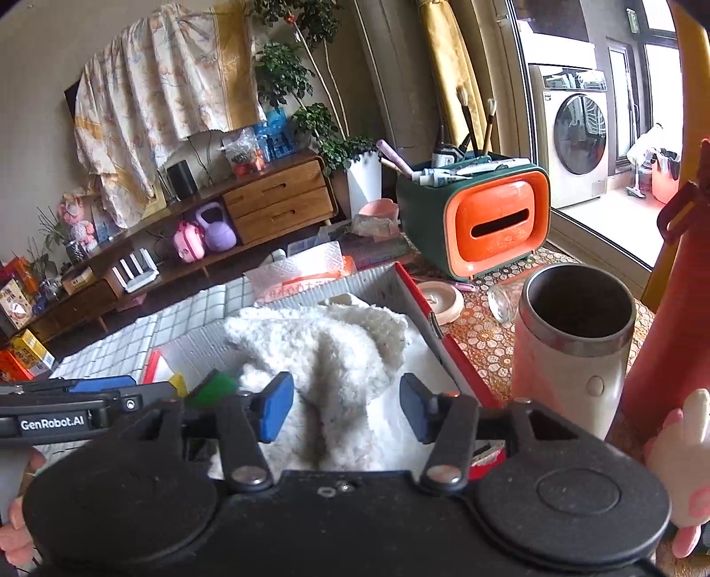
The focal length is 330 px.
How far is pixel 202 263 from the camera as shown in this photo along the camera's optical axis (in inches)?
64.06

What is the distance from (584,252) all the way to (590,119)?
87.8cm

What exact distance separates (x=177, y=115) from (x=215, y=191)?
1.581 feet

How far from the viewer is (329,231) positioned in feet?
1.790

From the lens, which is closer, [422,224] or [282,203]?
[422,224]

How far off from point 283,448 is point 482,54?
1581 millimetres

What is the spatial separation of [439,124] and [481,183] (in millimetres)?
1301

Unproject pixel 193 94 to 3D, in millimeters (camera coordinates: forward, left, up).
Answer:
(1296, 786, 1055)

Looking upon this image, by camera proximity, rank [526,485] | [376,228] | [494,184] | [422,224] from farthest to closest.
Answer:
1. [376,228]
2. [422,224]
3. [494,184]
4. [526,485]

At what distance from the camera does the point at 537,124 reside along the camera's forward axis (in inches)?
48.30

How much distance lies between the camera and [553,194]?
1.434 m

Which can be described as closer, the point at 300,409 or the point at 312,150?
the point at 300,409

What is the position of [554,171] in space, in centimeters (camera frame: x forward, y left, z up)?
(136.5, -105.5, 67.1)

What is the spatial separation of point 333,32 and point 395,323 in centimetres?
167.7

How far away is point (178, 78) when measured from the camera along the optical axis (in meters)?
1.247

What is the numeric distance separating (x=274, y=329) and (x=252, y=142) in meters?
1.534

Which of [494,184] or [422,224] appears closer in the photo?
[494,184]

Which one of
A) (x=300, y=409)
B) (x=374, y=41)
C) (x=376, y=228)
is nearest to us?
(x=300, y=409)

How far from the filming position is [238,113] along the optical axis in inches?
57.03

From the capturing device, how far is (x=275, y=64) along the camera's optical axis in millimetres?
1212

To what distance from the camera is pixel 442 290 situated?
419mm

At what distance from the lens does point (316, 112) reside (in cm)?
147.4

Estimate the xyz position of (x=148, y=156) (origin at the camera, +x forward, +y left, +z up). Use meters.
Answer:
(1.405, 1.071, 0.778)
